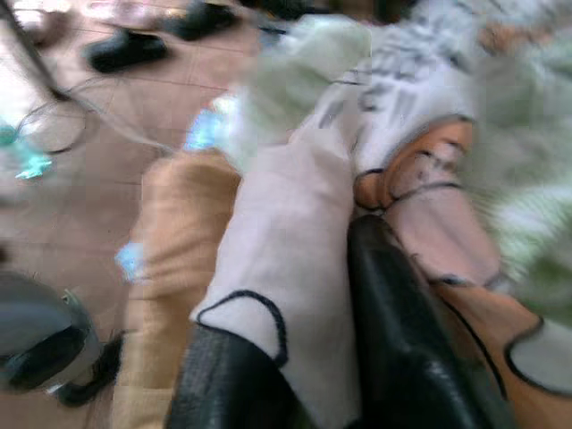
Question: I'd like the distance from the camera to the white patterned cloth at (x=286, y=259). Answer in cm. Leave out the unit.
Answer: 6.1

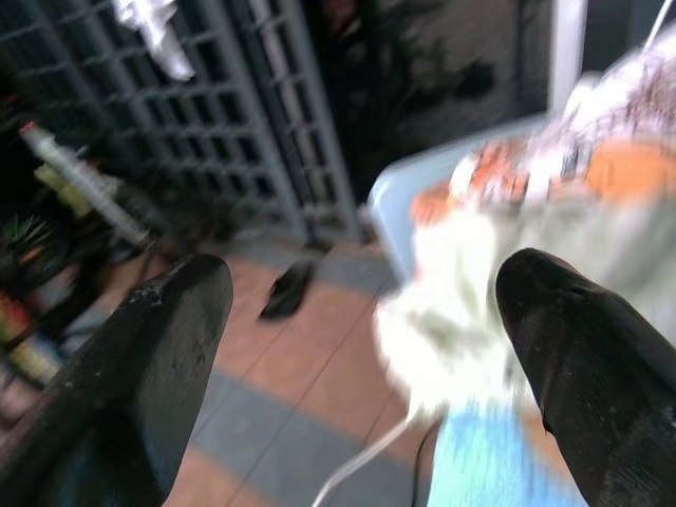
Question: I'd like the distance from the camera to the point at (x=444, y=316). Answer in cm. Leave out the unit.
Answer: 28.9

